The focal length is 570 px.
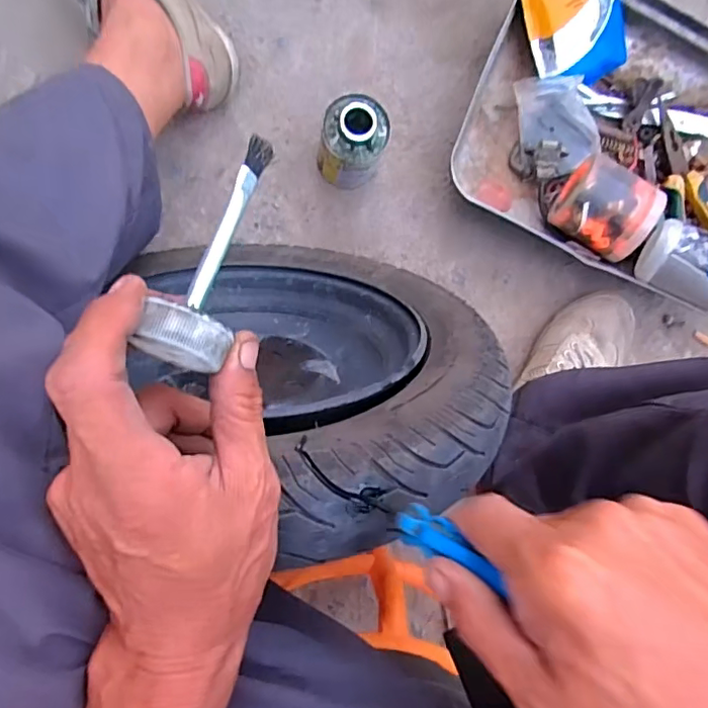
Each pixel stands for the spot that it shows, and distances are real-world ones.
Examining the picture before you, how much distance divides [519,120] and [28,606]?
62.7 cm

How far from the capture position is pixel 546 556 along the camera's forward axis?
19.1cm

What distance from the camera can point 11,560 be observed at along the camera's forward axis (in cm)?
22.6

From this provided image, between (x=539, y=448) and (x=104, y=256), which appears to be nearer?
(x=104, y=256)

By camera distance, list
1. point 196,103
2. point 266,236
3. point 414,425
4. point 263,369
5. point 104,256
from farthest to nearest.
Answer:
point 266,236 → point 196,103 → point 263,369 → point 104,256 → point 414,425

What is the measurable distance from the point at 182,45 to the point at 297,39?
0.481ft

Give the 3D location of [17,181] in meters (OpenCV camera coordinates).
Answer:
(-0.202, -0.104, 0.342)

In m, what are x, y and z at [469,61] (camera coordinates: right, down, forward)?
(0.132, -0.334, 0.651)

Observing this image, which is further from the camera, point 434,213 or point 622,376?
point 434,213

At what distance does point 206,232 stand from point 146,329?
0.432 m

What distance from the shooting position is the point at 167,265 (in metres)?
0.524

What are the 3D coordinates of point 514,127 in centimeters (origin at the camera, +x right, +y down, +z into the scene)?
(18.0, -25.3, 63.9)

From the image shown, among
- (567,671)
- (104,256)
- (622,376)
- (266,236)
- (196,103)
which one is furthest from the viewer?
(266,236)

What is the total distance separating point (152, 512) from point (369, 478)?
4.72 inches

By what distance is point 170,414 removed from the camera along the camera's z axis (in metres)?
0.252

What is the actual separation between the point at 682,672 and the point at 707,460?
220 mm

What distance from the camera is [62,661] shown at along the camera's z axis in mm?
234

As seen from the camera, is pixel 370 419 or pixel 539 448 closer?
pixel 370 419

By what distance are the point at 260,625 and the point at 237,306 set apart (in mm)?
308

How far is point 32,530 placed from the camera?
9.16 inches

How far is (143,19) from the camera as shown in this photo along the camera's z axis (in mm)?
494

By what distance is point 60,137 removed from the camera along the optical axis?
0.383 metres

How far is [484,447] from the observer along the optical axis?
0.338 metres
